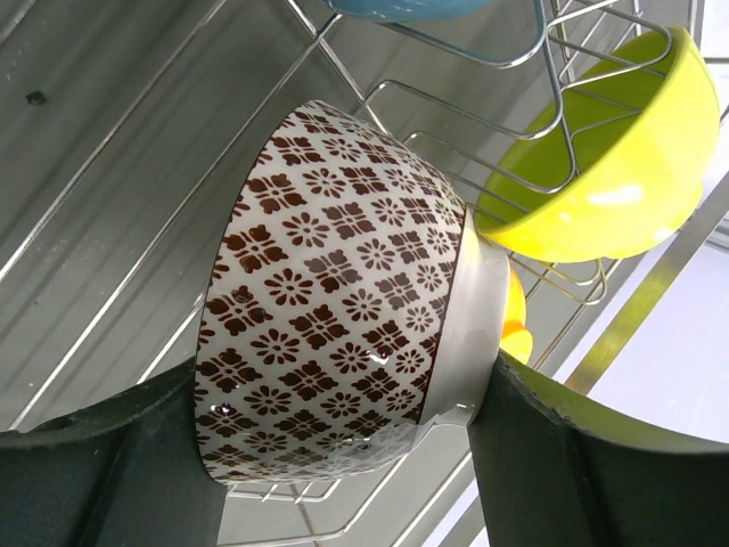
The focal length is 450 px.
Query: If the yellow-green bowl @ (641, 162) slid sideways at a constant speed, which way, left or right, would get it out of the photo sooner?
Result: Right
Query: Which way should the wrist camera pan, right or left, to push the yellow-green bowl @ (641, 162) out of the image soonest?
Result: Left
